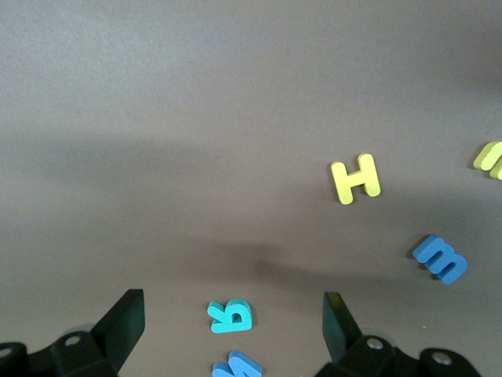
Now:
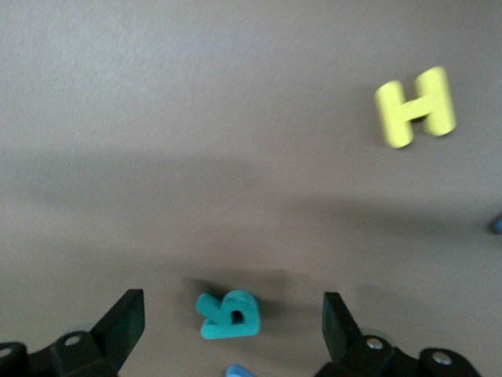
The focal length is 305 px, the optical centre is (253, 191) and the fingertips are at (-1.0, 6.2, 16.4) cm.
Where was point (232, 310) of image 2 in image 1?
[233, 313]
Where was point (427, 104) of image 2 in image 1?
[363, 177]
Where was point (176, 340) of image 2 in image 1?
[193, 334]
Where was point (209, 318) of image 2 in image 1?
[216, 318]
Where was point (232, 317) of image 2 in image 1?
[233, 317]
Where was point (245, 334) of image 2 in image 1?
[242, 329]
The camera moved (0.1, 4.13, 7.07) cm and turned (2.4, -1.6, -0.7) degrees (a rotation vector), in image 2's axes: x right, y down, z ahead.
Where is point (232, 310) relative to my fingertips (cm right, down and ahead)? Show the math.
Same point in image 1: (233, 313)
Lens distortion: small
With the camera's turn undone = (233, 313) rotated by (-2.4, 1.6, 0.7) degrees = (240, 328)
Parallax in y = 328 − 310 = 18 px
Pixels from centre = 328 − 191 = 137 px
Depth = (focal length × move down − pixels from centre × move ahead) ÷ parallax = (305 × 4.13 − 137 × 7.07) ÷ 18 = (1259.65 − 968.59) ÷ 18 = 291.06 ÷ 18 = 16.2 cm
Right of the camera = (x − centre x) × depth ÷ focal length = (232 − 253) × 16.2 ÷ 305 = -1.1 cm
Down from the camera = (y − centre y) × depth ÷ focal length = (310 − 191) × 16.2 ÷ 305 = 6.3 cm
From the fingertips = (right, down, depth) − fingertips = (-1.1, 6.3, 16.2) − (-1.0, 6.2, 16.4) = (-0.1, 0.1, -0.2) cm
Between the fingers? yes
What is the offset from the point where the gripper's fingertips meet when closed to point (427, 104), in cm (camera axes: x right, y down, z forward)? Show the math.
Same point in image 1: (363, 177)
Lens distortion: small
With the camera's turn undone = (363, 177) rotated by (-2.4, 1.6, 0.7) degrees = (373, 191)
Parallax in y = 191 − 104 = 87 px
Pixels from centre = 191 − 191 = 0 px
Depth = (focal length × move down − pixels from centre × move ahead) ÷ parallax = (305 × 4.13 − 0 × 7.07) ÷ 87 = (1259.65 − 0) ÷ 87 = 1259.65 ÷ 87 = 14.5 cm
Right of the camera = (x − centre x) × depth ÷ focal length = (427 − 253) × 14.5 ÷ 305 = 8.3 cm
Down from the camera = (y − centre y) × depth ÷ focal length = (104 − 191) × 14.5 ÷ 305 = -4.1 cm
From the fingertips = (right, down, depth) − fingertips = (8.3, -4.1, 14.5) − (-1.0, 6.2, 16.4) = (9.3, -10.3, -1.9) cm
Between the fingers? no
